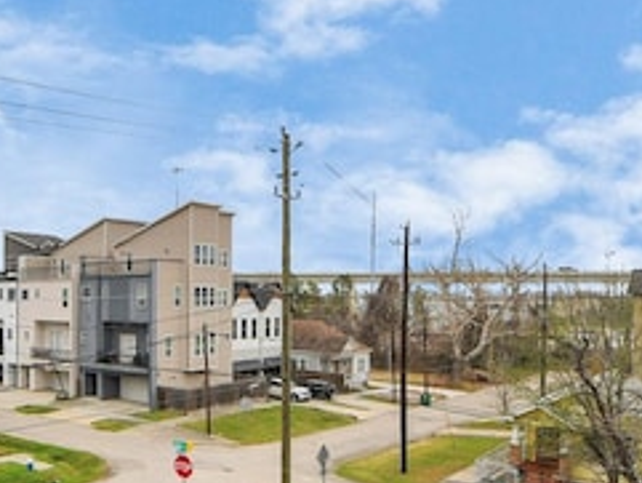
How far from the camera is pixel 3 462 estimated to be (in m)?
17.2

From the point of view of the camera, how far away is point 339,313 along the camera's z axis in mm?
48667

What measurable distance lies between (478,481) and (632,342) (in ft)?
15.1

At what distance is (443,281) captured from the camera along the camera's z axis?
1536 inches

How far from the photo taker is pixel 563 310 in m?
28.3

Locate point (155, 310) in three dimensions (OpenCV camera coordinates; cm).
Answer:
(-625, 259, 2663)

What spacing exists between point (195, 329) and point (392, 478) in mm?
11410

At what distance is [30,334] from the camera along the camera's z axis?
98.3 ft

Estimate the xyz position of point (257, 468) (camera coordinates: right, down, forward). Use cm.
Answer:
(-172, 582, 1856)

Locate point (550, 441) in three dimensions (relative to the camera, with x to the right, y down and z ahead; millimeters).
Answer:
(5116, 4869, 19327)

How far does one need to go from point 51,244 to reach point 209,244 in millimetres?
10382

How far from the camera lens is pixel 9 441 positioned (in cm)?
1978

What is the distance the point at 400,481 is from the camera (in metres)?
18.6

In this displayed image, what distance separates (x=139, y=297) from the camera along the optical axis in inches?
1074

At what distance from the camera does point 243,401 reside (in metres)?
29.3
